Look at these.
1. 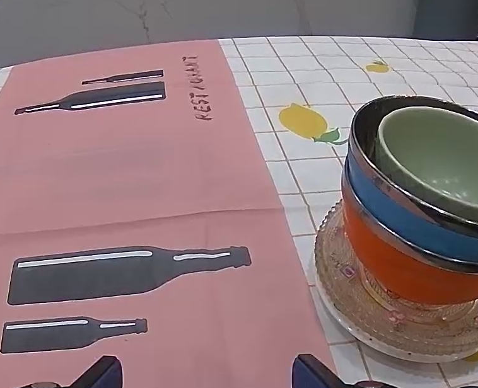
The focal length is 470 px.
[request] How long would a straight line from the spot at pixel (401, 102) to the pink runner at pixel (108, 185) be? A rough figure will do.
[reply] ~0.24 m
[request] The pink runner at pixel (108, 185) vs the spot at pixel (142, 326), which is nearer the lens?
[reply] The spot at pixel (142, 326)
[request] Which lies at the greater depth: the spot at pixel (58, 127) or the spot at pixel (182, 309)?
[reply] The spot at pixel (58, 127)
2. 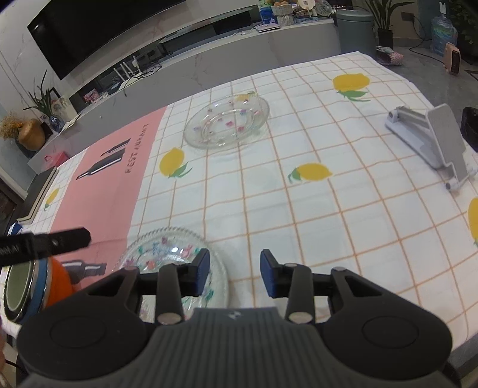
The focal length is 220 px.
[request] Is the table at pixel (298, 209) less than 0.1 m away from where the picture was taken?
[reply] No
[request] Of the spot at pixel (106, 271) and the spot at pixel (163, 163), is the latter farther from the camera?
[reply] Yes
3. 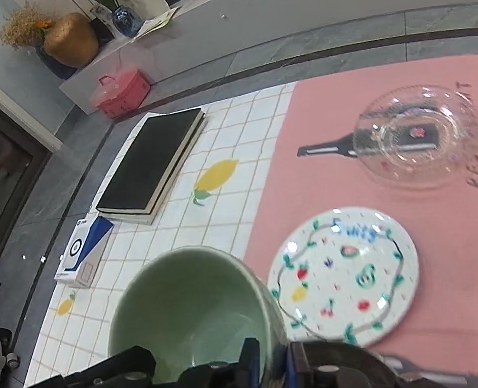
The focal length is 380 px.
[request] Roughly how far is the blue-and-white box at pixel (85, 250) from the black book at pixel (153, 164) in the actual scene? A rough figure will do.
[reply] ~0.17 m
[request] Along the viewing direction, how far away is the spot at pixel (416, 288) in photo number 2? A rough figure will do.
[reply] ~0.14 m
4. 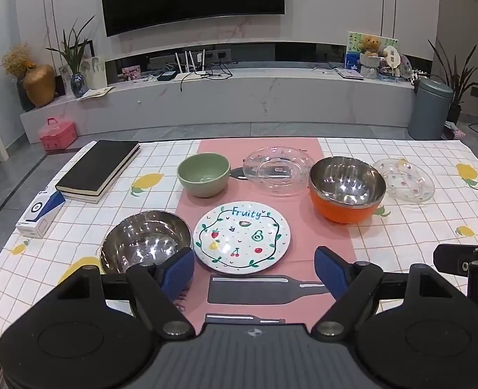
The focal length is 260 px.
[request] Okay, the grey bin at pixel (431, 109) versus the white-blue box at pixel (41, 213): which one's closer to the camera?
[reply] The white-blue box
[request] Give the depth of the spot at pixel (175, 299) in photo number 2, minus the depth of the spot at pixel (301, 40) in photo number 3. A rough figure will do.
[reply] -1.41 m
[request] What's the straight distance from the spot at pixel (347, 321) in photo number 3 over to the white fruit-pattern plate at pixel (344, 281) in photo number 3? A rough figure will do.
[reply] ~0.04 m
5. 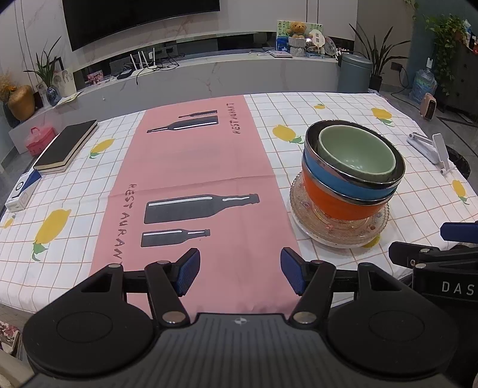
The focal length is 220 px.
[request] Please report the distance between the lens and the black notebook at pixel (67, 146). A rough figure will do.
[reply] ~0.45 m
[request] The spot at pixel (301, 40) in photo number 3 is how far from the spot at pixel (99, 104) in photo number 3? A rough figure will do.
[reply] ~1.15 m
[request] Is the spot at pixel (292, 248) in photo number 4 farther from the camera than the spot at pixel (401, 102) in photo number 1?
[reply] Yes
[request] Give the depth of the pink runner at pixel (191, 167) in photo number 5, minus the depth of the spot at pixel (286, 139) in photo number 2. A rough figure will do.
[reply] 0.09 m
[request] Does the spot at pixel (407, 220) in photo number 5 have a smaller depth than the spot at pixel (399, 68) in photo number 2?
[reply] Yes
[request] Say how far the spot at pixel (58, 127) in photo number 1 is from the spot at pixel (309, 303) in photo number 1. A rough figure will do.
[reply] ~0.32 m
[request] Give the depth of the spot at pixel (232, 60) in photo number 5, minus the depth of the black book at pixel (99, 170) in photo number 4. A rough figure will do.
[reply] 0.78 m
